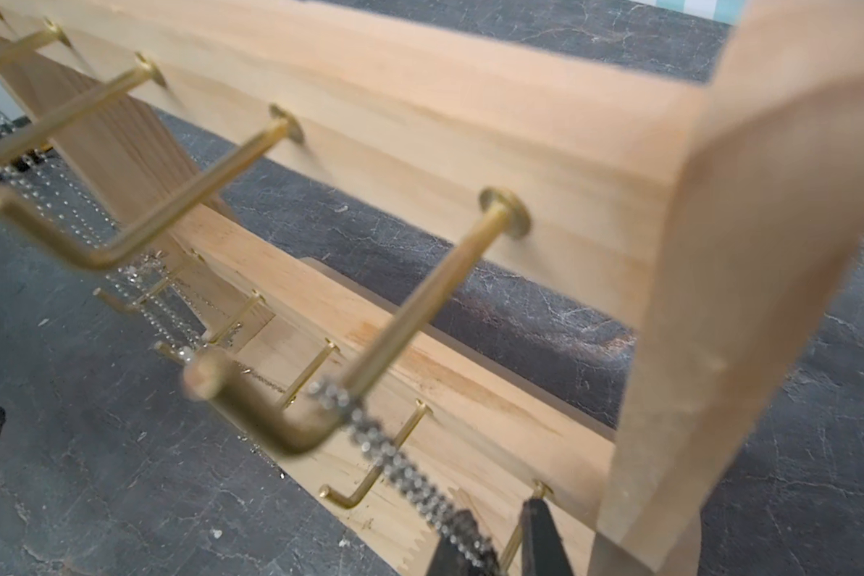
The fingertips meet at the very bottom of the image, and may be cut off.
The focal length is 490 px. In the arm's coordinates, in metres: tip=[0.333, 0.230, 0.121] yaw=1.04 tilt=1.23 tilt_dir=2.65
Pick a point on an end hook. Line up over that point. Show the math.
End hook: at (412, 303)
Where the gripper would land: (498, 551)
Error right in the picture ~ -0.001 m
Error up in the picture ~ 0.003 m
Picture right, in the arm's axes = (cos(yaw), sin(yaw)) = (cos(1.04), sin(1.04)) = (0.506, 0.862)
Picture up, in the arm's axes = (-sin(yaw), cos(yaw)) = (-0.862, 0.506)
Move = error right * picture right + error up * picture up = -0.001 * (0.506, 0.862) + 0.003 * (-0.862, 0.506) = (-0.003, 0.001) m
Goal = tip + move = (0.333, 0.230) + (-0.003, 0.001) = (0.330, 0.231) m
Length of the move = sqrt((-0.003)**2 + 0.001**2) = 0.003 m
Already lined up (within 0.02 m)? 0.003 < 0.02, so yes
